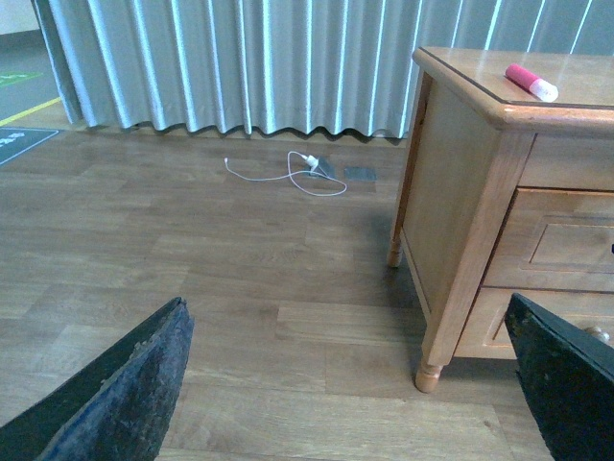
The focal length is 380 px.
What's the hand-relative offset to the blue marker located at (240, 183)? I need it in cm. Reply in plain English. This image doesn't seem to have a blue marker in it.
